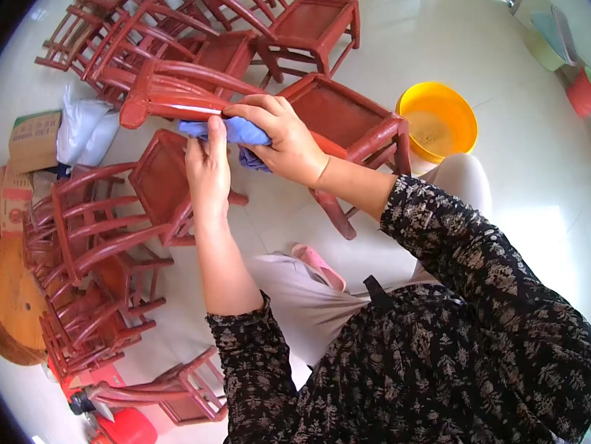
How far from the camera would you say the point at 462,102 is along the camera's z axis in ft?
1.646

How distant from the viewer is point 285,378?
26.8 centimetres

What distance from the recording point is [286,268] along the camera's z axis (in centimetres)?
49.7

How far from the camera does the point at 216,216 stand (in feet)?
0.874

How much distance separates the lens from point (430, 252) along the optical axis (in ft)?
0.844

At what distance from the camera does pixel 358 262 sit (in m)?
0.841

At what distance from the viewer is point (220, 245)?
10.90 inches

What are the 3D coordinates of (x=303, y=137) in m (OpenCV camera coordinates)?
(0.009, -0.102, 0.270)

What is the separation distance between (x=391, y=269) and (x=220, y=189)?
0.720 meters

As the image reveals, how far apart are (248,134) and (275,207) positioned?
68.2 centimetres

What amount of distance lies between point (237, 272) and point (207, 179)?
12.5cm

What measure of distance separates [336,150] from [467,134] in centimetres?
54.7

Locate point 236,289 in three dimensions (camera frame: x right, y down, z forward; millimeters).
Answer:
(-79, 87, 290)

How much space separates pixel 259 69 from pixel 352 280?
3.204 feet

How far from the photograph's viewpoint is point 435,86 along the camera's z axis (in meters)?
0.518

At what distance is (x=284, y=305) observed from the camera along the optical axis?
0.407m

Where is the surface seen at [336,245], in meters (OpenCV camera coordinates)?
(0.156, 0.087, 0.867)
